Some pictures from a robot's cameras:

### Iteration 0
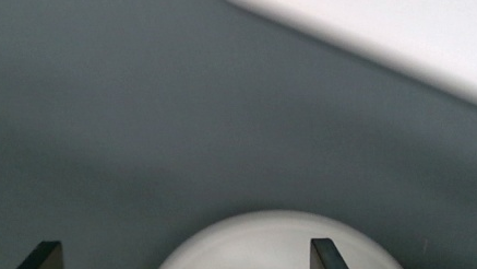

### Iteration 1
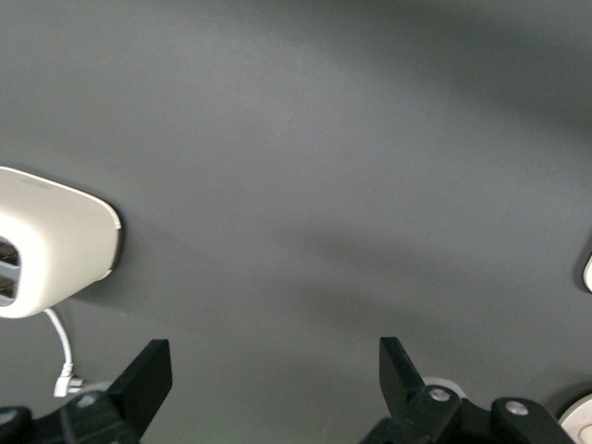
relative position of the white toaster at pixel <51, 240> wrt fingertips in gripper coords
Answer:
left: 27.4 cm, up: 2.4 cm and forward: 24.5 cm
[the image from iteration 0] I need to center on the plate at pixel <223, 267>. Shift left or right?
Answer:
right
